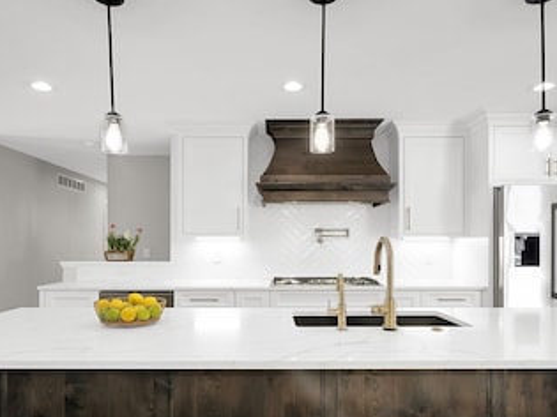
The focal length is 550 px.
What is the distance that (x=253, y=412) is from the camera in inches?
77.5

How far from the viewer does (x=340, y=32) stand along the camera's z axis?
2869mm

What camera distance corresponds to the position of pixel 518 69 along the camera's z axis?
11.1 feet

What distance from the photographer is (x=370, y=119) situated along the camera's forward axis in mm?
4631

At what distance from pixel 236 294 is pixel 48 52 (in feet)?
7.35

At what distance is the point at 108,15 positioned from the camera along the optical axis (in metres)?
2.61

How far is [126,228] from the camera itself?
6.58 meters

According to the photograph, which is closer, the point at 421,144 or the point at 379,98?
the point at 379,98

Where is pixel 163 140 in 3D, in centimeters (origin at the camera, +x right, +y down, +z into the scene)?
(-115, -66, 563)

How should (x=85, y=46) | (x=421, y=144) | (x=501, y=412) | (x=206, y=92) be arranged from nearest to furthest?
(x=501, y=412), (x=85, y=46), (x=206, y=92), (x=421, y=144)

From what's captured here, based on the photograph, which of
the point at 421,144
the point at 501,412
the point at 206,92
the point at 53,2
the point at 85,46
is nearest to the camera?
the point at 501,412

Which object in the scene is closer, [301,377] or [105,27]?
[301,377]

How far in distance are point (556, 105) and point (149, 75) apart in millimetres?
2982

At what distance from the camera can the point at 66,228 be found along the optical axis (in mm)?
7801

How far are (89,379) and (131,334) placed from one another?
0.22 metres

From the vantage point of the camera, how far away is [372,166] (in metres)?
4.68

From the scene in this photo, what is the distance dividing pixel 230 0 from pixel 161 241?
441 cm

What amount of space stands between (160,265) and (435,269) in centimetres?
257

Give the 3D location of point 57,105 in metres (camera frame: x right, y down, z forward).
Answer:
(-1.67, -0.77, 4.30)

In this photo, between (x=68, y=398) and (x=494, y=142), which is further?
(x=494, y=142)

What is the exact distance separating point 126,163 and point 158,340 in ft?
16.4

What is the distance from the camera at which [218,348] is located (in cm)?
173

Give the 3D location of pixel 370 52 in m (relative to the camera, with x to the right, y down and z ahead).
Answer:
(0.51, -0.85, 3.13)
